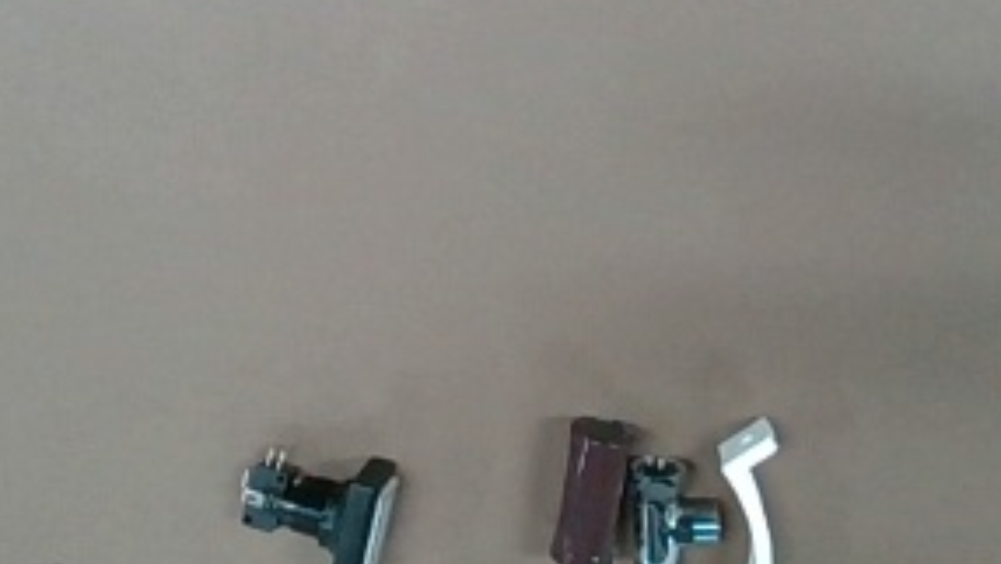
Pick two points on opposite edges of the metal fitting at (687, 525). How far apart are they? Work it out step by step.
Physical size ≈ 3.9 cm
Opposite edges: (635, 525), (722, 525)
Size in pixels = 722 - 635 = 87 px
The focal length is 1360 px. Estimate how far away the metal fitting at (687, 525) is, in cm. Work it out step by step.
Depth = focal length × physical size / size in pixels = 1360 × 3.9 / 87 = 61.0 cm
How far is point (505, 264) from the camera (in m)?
0.59
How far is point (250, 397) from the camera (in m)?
0.60
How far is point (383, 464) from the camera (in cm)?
60.1
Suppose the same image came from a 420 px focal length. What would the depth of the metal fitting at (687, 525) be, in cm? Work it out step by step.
Depth = focal length × physical size / size in pixels = 420 × 3.9 / 87 = 18.8 cm
